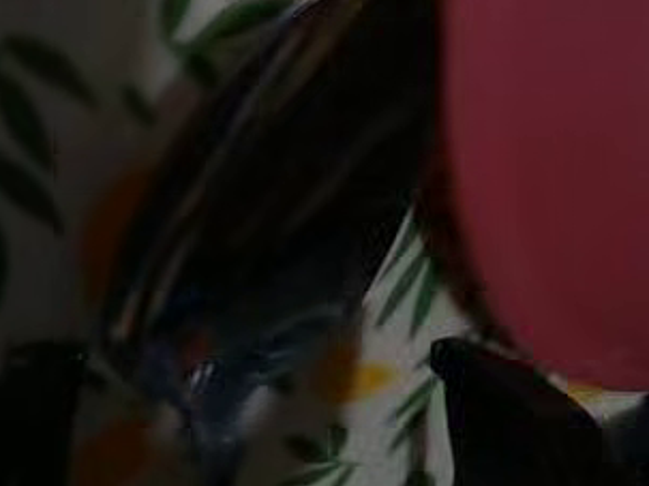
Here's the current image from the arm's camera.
Input: Kindly provide the distance between the shiny spoon seen at [245, 204] and the spot at [536, 116]. [cm] Roughly is fine. Digits only.
Output: 4
Input: hey which is further back, the spot at [28, 146] or the spot at [536, 116]
Output: spot at [536, 116]
Input: distance from the spot at [326, 168] to the spot at [28, 146]? [cm] Roughly is fine. Digits only.
Output: 4
Input: Tell me the distance from the viewpoint to the spot at [285, 294]. [cm] Roughly is fine. Digits only.
Output: 12
Input: does the camera sit more than 6cm from the shiny spoon seen at [245, 204]
Yes or no?
Output: Yes.
